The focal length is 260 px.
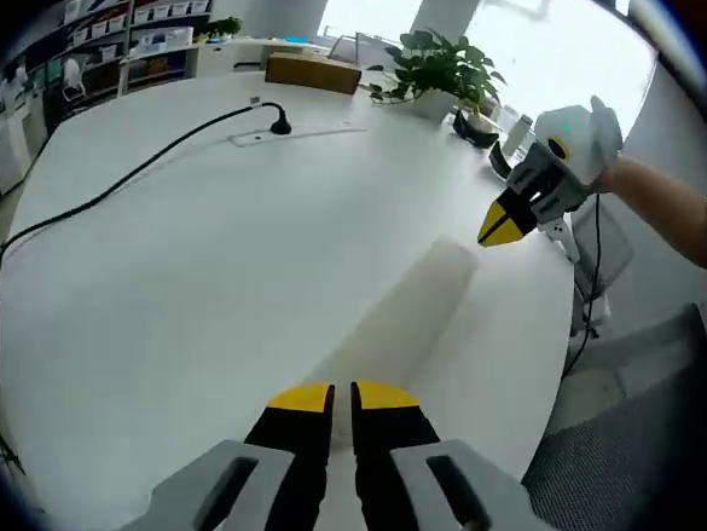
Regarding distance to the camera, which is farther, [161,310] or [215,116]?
[215,116]

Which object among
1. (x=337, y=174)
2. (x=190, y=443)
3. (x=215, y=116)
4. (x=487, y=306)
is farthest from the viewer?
(x=215, y=116)

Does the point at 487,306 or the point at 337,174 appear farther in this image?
the point at 337,174

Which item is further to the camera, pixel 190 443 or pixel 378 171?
pixel 378 171

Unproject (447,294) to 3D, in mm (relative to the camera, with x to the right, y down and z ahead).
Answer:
(106, 32, 272)

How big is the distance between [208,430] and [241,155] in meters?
0.34

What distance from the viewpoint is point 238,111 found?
12.23 inches

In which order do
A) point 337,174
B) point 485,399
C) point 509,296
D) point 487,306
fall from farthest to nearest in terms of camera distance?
point 337,174, point 509,296, point 487,306, point 485,399

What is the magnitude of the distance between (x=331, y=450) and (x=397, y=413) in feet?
0.36

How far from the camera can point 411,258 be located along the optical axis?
29.0cm

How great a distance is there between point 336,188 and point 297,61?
1.934 ft

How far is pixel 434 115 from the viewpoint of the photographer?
30.19 inches

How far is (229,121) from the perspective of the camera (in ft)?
1.27

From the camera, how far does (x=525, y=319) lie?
289 millimetres

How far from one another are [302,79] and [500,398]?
893 mm

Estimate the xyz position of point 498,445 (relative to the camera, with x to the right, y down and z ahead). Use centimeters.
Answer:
(14.3, 17.7, 17.4)

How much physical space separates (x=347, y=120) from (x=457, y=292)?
1.487ft

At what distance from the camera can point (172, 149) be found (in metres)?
0.30

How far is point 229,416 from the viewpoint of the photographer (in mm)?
142

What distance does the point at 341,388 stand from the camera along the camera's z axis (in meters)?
0.18

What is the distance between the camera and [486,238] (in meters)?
0.25

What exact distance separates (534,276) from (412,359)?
30.9 cm

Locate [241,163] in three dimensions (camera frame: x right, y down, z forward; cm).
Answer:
(-15.7, -14.2, 31.3)
